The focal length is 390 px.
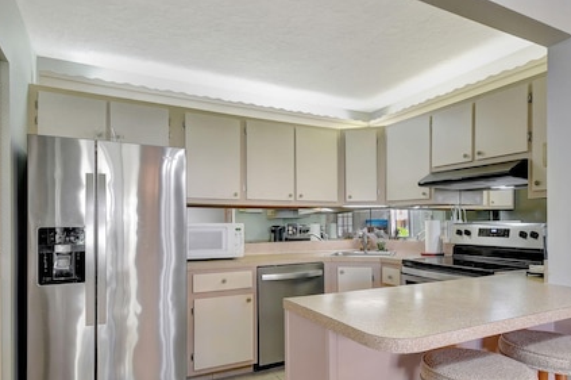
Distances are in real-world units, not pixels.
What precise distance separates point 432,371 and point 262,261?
2.11 metres

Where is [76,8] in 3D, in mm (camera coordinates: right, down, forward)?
(-1212, -1047, 2459)

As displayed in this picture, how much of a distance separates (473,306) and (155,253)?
1917 mm

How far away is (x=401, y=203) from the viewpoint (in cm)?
346

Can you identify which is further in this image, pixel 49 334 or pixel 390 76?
pixel 390 76

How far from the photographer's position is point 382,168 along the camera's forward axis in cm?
370

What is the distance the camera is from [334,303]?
1.29 metres

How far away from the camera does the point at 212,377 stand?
9.49 feet

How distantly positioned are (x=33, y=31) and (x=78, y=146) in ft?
3.21

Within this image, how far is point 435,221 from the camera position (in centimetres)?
327

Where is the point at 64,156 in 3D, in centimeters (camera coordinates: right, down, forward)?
(-124, -18, 232)

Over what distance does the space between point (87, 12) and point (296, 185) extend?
1.93 m

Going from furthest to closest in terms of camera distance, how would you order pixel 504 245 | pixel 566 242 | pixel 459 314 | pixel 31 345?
pixel 504 245 → pixel 31 345 → pixel 566 242 → pixel 459 314

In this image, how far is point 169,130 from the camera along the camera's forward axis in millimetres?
3092

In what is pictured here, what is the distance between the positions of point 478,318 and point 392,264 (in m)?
2.05

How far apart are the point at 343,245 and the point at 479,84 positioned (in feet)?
6.43

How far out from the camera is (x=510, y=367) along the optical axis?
1106mm

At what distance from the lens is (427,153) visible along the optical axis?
3.21 metres

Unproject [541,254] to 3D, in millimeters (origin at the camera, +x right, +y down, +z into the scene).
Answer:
(1636, 414, 2360)

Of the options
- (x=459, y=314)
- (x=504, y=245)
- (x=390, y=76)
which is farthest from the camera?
(x=390, y=76)

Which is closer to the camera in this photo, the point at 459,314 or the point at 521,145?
the point at 459,314

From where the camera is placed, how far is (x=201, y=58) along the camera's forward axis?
3.11 m

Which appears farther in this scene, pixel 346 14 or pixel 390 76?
pixel 390 76
